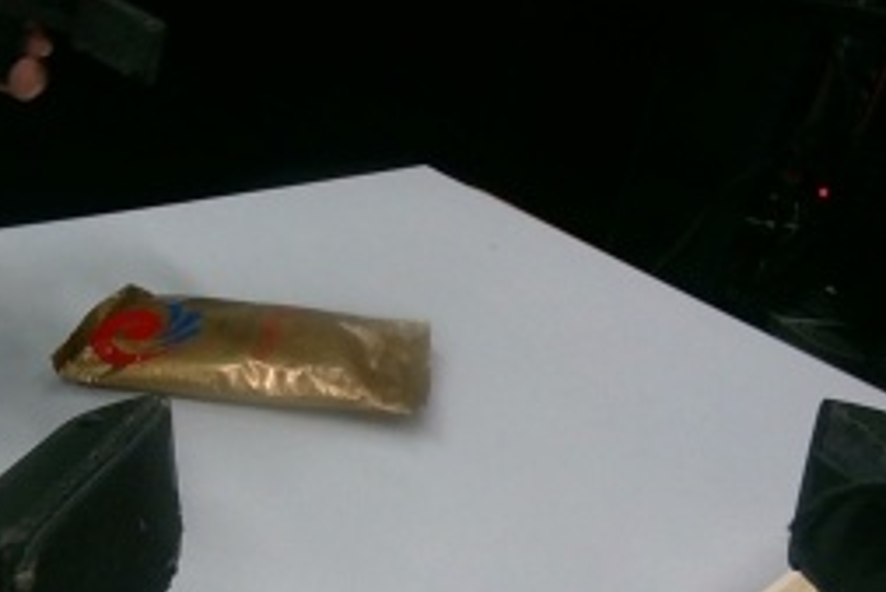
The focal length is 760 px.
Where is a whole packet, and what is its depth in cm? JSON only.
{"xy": [246, 355], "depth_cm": 40.3}
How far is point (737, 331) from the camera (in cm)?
53.9
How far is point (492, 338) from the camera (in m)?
0.494
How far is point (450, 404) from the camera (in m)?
0.430
